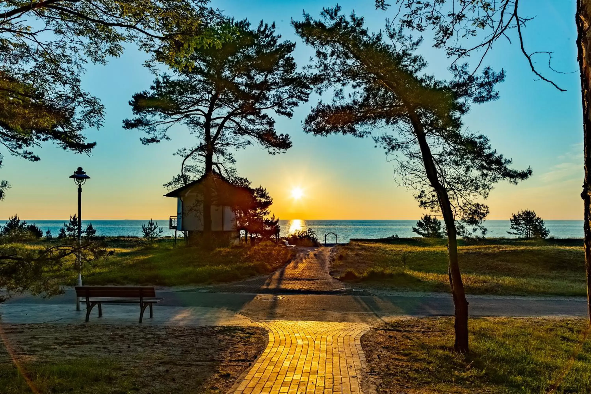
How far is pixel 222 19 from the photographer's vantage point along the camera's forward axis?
24.1 feet

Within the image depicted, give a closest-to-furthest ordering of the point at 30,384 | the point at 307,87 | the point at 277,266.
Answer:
the point at 30,384 < the point at 307,87 < the point at 277,266

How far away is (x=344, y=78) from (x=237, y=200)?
18.5 m

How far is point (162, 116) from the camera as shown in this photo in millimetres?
23672

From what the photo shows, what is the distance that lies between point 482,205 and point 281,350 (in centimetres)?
454

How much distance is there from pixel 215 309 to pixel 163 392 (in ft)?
18.5

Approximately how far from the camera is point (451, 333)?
7.67 metres

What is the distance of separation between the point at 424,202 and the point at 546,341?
131 inches

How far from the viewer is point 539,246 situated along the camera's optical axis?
28.8 meters

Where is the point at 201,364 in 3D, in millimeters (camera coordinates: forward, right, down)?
(5770, -1417, 2521)

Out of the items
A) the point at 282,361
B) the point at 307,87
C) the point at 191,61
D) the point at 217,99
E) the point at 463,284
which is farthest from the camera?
the point at 217,99

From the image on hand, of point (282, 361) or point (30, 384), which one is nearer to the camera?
point (30, 384)

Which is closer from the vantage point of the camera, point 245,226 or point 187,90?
point 187,90

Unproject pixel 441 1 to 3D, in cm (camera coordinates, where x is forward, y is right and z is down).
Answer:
(481, 183, -245)

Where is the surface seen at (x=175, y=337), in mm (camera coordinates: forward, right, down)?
(7355, -2308, 2693)

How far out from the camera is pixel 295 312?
388 inches

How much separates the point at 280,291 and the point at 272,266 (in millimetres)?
6541

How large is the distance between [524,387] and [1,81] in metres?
8.60

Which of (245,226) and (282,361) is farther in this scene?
(245,226)

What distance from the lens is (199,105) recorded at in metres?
24.4

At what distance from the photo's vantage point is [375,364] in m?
5.87

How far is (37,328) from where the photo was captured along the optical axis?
8.12 m

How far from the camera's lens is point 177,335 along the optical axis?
7.50 meters
